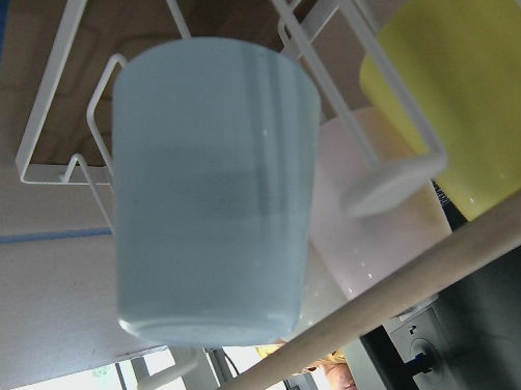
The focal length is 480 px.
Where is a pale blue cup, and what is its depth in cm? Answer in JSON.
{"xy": [215, 114], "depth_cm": 13.0}
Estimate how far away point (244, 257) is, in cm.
13.1
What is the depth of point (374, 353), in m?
0.659
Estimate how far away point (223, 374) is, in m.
0.795
